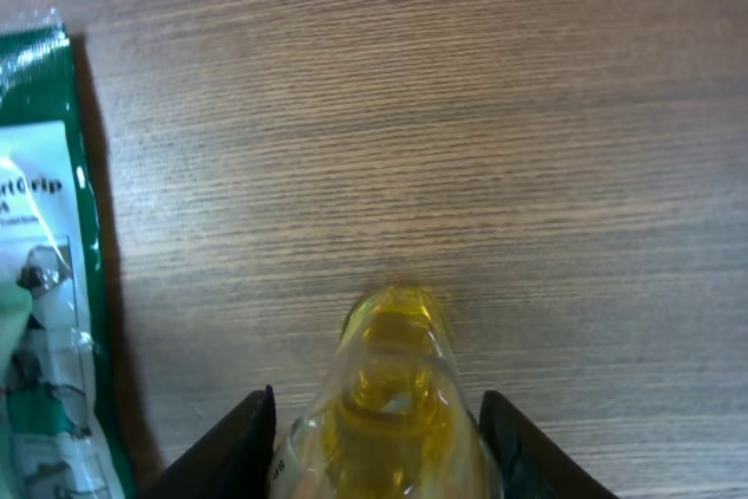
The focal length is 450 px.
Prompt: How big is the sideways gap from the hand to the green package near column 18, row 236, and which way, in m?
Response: 0.150 metres left.

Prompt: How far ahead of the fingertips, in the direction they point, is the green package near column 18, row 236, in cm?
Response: Estimated 9.8 centimetres.

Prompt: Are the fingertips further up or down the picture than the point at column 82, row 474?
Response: In the picture, the fingertips appear further up.

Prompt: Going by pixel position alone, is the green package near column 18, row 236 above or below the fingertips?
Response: In the photo, the green package near column 18, row 236 is above the fingertips.

